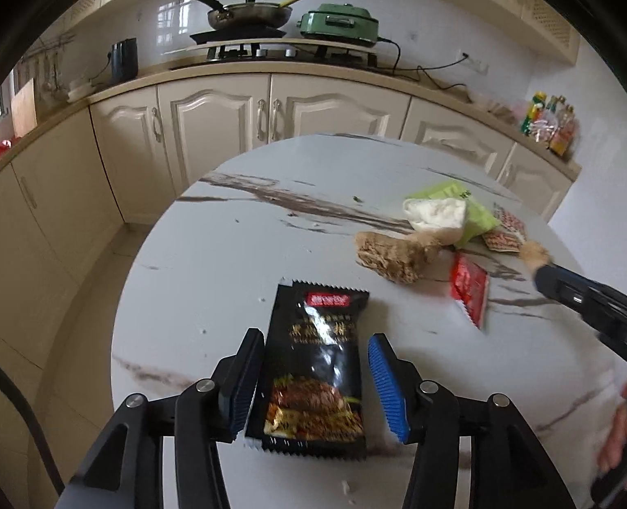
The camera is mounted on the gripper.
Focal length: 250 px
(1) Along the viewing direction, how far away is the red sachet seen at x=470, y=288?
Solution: Around 17.4 centimeters
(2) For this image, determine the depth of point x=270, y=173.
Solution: Around 28.2 centimeters
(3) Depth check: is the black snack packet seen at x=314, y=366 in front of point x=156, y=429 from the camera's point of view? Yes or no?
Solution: No
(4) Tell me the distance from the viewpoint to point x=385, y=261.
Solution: Around 16.9 centimeters
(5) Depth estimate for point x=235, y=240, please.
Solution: Around 20.3 centimeters
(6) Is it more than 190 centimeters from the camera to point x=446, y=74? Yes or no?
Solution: No
